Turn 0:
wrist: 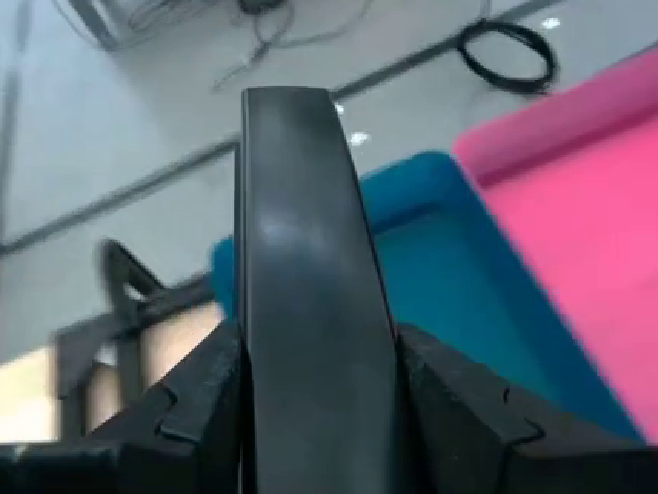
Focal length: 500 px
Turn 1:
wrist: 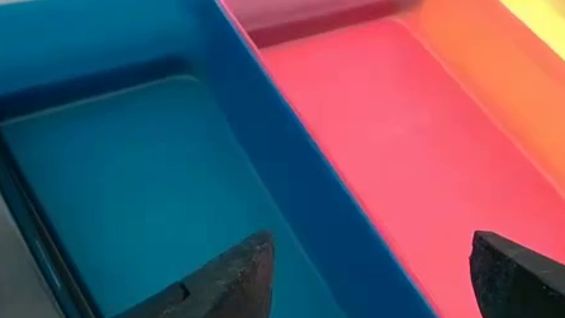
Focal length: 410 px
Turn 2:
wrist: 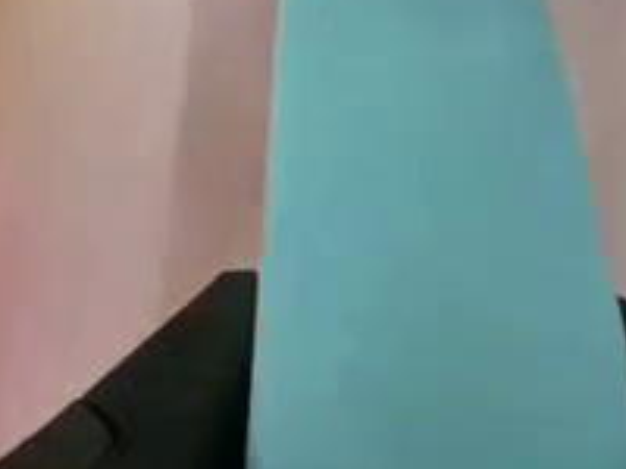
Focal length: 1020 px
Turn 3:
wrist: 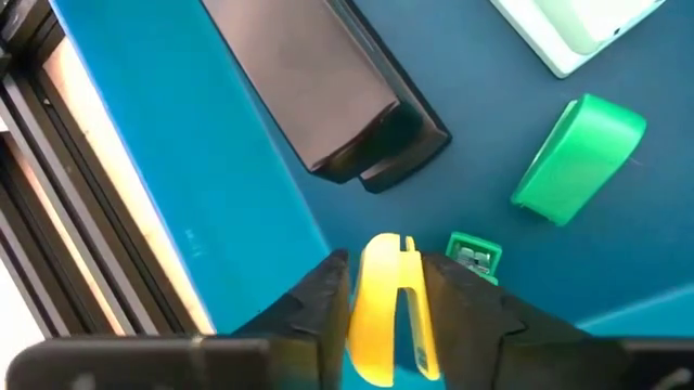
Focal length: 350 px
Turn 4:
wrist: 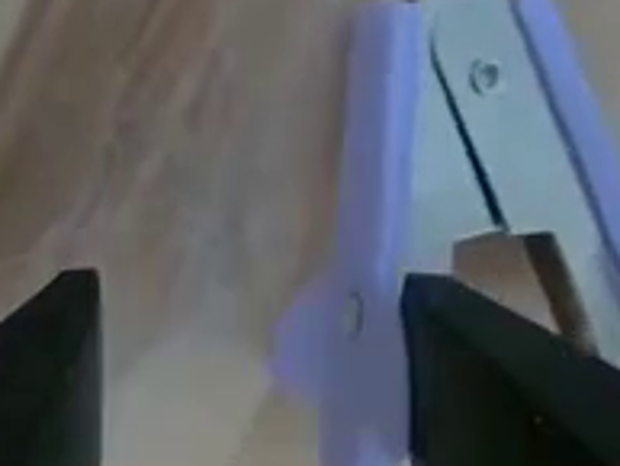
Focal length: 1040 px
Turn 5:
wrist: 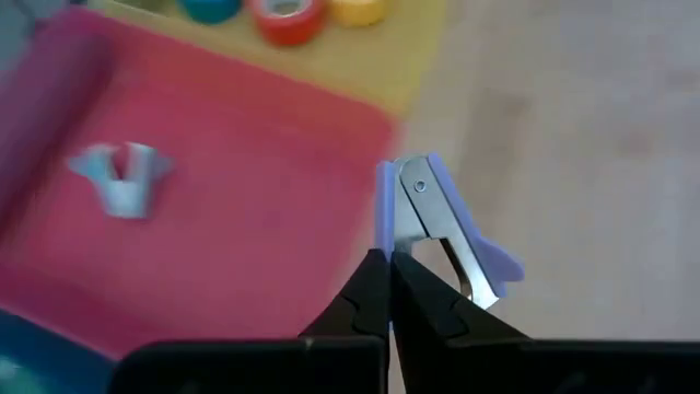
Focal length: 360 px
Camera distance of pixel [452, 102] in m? 0.30 m
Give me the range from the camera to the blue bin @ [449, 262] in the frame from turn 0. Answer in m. 0.39 m
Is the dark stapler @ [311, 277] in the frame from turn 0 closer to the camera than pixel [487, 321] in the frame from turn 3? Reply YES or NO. NO
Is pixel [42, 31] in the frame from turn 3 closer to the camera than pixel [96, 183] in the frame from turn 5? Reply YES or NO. YES
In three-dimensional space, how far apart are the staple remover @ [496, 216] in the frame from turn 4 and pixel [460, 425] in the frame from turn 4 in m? 0.03 m
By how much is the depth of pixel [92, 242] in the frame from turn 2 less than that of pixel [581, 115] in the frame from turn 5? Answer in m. 0.08 m
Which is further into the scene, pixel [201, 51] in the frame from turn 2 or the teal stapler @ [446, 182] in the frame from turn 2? pixel [201, 51] in the frame from turn 2
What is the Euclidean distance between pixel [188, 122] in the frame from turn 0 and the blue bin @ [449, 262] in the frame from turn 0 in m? 1.72 m
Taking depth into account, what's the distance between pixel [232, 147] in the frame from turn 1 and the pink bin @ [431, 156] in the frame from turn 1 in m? 0.14 m
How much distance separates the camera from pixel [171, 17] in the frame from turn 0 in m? 2.37 m
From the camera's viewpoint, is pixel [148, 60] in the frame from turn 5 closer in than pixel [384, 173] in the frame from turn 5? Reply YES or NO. NO
